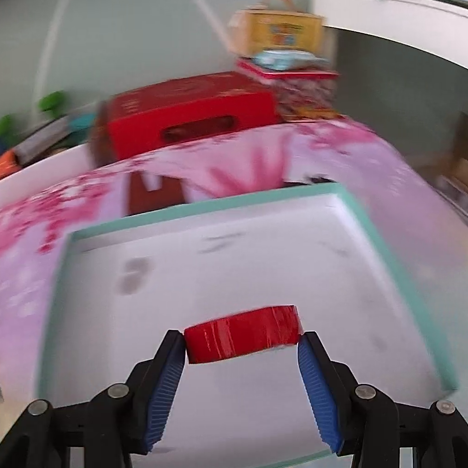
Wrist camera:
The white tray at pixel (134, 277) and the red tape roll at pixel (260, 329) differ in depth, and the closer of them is the red tape roll.
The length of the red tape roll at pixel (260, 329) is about 5 cm.
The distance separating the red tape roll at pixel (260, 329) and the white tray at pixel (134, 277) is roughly 18 cm.
